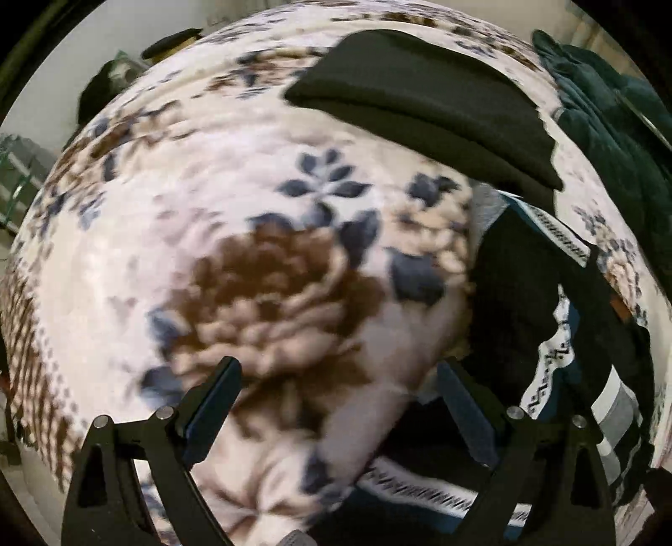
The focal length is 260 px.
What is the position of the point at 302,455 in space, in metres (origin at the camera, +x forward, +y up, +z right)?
(0.142, -0.114, -0.024)

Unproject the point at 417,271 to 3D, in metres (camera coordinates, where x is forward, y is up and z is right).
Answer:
(0.184, 0.008, 0.058)

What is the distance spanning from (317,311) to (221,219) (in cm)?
11.3

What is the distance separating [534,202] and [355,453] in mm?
263

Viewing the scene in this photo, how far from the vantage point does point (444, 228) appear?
0.645 feet

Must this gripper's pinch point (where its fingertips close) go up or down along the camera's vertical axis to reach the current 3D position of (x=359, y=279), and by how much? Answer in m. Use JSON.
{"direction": "up", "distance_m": 0.037}

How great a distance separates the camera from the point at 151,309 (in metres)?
0.168

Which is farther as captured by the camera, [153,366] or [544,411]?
[153,366]

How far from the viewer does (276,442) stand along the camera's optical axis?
0.471 feet

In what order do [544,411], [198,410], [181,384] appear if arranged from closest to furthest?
1. [198,410]
2. [544,411]
3. [181,384]

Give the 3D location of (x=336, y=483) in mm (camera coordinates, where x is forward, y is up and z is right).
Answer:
(137, -136, -2)

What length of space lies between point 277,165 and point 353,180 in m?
0.073

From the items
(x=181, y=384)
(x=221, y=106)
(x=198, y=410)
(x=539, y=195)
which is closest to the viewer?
(x=198, y=410)

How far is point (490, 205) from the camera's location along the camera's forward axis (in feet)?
0.563

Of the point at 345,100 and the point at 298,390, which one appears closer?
the point at 298,390

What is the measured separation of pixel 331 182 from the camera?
20.8cm

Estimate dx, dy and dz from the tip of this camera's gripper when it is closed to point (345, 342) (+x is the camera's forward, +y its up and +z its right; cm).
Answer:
(3.6, -0.4, 0.4)

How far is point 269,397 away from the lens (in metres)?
0.152

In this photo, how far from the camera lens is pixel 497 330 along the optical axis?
145 mm

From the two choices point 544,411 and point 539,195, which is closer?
point 544,411

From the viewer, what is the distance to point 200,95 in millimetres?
259

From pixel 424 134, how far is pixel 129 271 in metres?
0.302

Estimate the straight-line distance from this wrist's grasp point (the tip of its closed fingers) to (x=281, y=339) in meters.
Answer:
0.051

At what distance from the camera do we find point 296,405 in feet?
0.499

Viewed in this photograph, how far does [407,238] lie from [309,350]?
0.362 ft

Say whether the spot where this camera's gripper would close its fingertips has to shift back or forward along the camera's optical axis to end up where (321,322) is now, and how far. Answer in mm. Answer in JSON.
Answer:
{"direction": "forward", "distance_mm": 39}

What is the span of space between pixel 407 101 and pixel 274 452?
0.322 meters
